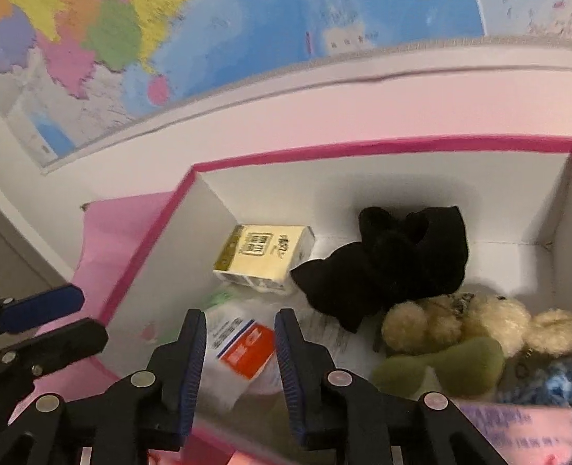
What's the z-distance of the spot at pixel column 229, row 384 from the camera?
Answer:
About 174 millimetres from the camera.
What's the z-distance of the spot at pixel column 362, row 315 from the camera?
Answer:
About 162 millimetres from the camera.
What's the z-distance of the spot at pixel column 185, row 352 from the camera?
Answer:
About 89 millimetres from the camera.
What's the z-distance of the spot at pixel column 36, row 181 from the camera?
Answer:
About 614 millimetres from the camera.
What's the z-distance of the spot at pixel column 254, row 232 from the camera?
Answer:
About 278 millimetres from the camera.
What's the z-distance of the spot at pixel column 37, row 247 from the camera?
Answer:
About 1083 millimetres from the camera.
